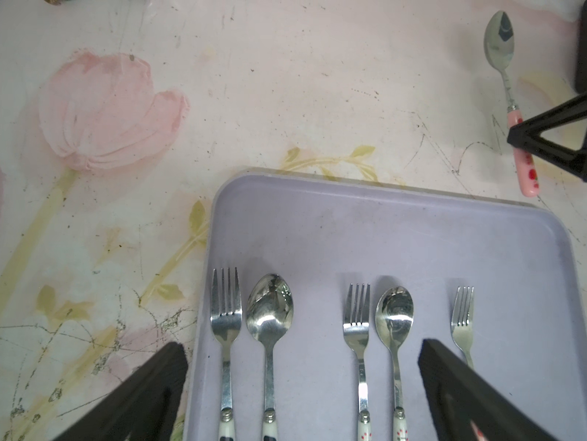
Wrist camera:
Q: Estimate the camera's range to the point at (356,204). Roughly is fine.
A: The camera is separated from the point at (356,204) by 24 centimeters.
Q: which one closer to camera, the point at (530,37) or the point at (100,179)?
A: Of the point at (530,37) and the point at (100,179), the shallower in depth is the point at (100,179).
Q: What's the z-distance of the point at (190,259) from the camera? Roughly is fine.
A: The point at (190,259) lies at roughly 21 centimeters from the camera.
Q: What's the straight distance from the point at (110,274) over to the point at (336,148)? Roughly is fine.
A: The distance separating the point at (110,274) and the point at (336,148) is roughly 22 centimeters.
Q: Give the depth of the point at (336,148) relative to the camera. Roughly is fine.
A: The point at (336,148) is at a depth of 25 centimeters.
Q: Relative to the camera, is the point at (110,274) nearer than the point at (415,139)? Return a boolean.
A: True
